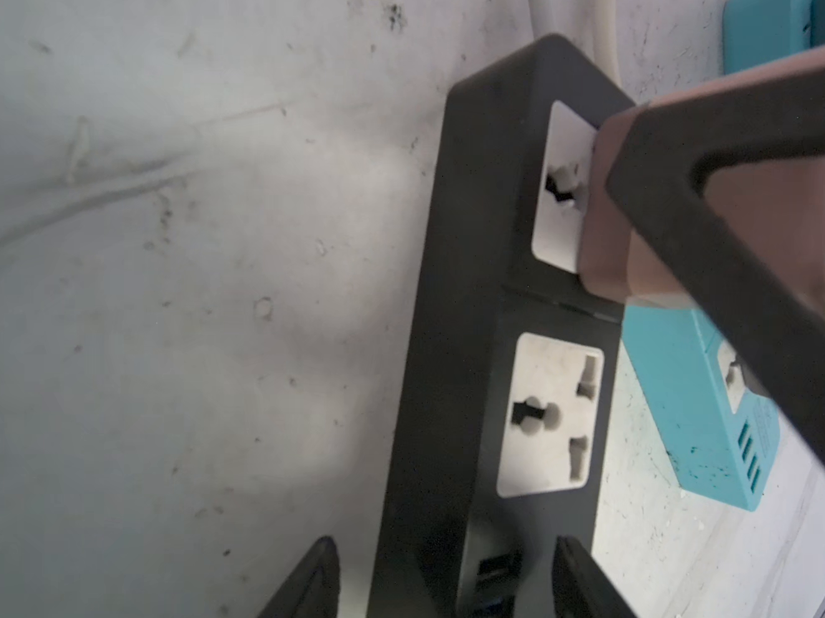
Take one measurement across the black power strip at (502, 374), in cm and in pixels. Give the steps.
Physical size ~ 5.6 cm
Endpoints: (406, 360), (612, 391)
Size in pixels = sqrt((612 - 406)**2 + (391 - 360)**2) = 208 px
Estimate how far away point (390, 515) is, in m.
0.106
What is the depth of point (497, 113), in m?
0.097
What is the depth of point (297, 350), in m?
0.093
